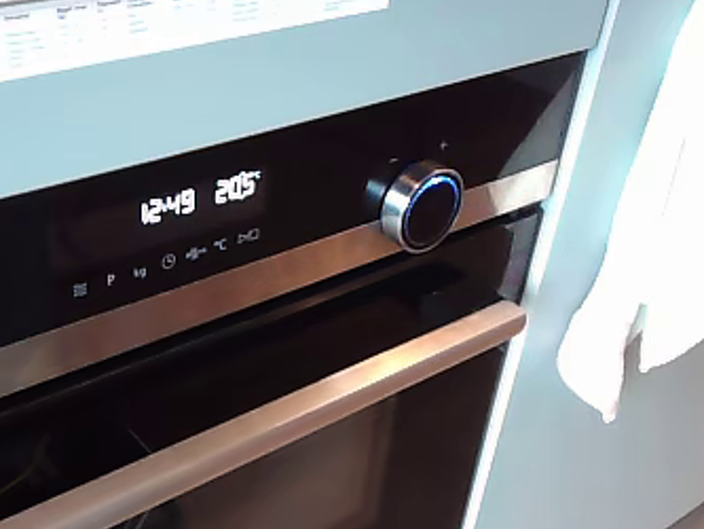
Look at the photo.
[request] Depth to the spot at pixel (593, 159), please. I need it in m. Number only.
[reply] 0.681
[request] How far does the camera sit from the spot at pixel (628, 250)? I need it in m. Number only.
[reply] 0.732
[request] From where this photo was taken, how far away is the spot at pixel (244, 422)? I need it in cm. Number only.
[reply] 52.8
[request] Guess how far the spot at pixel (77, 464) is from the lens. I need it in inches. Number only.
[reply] 19.0
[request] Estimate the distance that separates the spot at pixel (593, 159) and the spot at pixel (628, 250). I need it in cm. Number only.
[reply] 8.9
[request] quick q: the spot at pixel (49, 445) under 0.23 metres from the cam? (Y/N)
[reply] N
